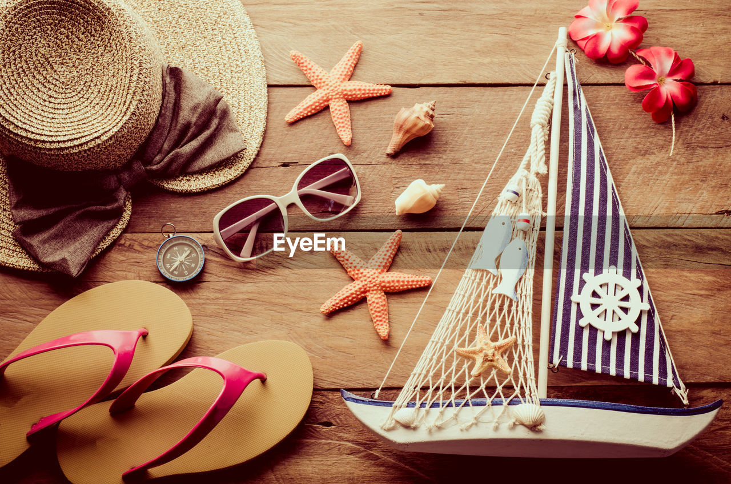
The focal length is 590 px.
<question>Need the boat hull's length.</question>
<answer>27.0 cm.</answer>
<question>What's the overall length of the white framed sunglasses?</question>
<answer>14.7 cm.</answer>
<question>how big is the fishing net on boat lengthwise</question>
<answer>31.9 cm.</answer>
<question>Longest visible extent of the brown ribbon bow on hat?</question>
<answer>23.0 cm.</answer>
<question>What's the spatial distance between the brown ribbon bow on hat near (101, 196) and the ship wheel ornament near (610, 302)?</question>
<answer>46.9 cm.</answer>
